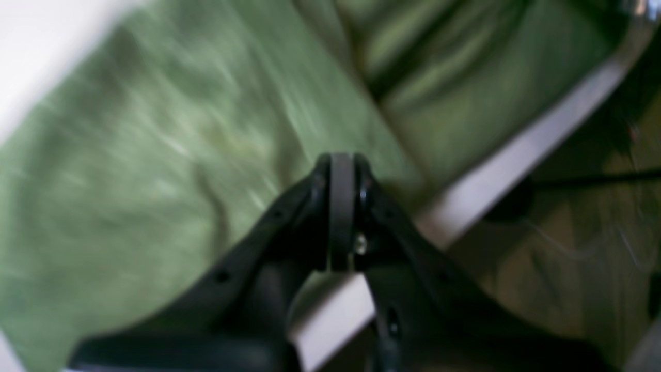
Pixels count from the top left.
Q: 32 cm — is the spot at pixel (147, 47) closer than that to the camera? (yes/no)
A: yes
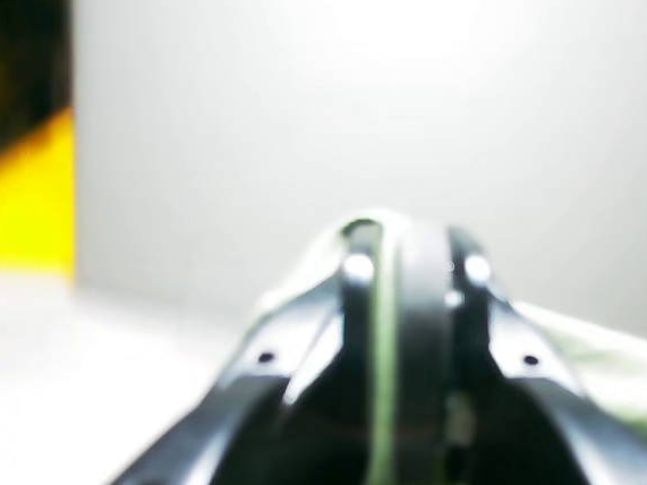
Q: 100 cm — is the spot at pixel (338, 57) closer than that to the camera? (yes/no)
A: yes
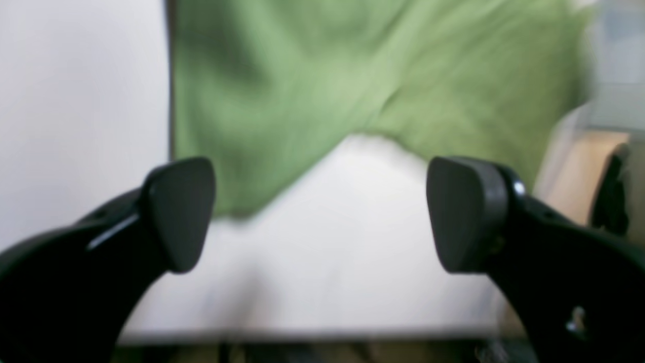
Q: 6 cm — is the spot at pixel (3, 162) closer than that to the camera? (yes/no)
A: no
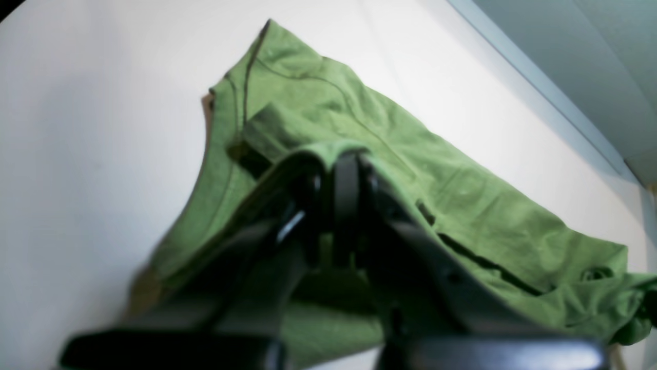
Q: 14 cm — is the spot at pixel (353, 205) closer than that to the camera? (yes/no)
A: yes
